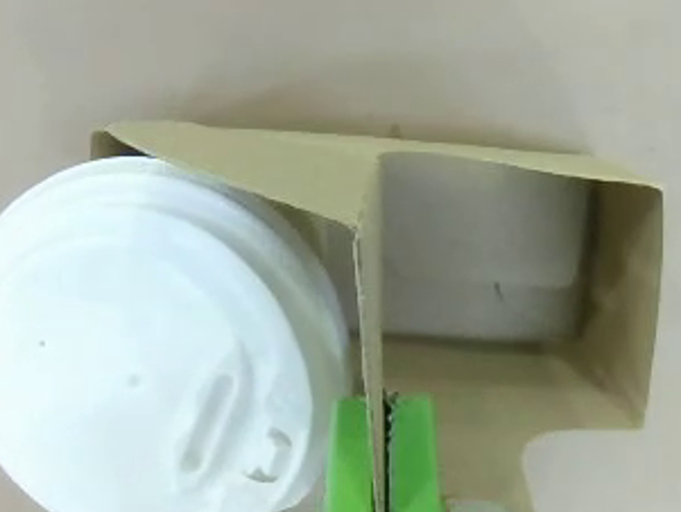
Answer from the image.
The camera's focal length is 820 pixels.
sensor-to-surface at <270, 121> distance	33.9 centimetres
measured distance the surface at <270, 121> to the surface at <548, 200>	12.2 centimetres
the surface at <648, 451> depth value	35.8 centimetres
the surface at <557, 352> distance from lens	35.0 centimetres
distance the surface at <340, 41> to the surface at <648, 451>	23.2 centimetres
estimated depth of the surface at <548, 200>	33.7 centimetres
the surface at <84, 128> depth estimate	34.5 centimetres
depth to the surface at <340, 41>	32.9 centimetres
